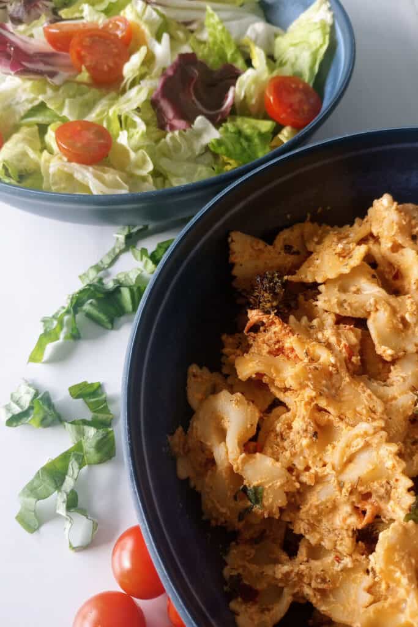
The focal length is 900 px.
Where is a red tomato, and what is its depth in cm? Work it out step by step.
Pixel: (135, 566)
Endpoints: (123, 533), (147, 598)
Apparent size = √((147 - 123)² + (598 - 533)²) = 69 px
True size ≈ 2.8 cm
Distance from the camera = focal length × true size / apparent size = 900 × 2.8 / 69 = 36.5 cm
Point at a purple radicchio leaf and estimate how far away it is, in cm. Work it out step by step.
Pixel: (193, 93)
Endpoints: (154, 108), (240, 73)
Apparent size = √((240 - 154)² + (108 - 73)²) = 93 px
True size ≈ 5.0 cm
Distance from the camera = focal length × true size / apparent size = 900 × 5.0 / 93 = 48.4 cm
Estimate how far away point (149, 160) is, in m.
0.455
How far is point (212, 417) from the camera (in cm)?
35.4
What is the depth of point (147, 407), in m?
0.339
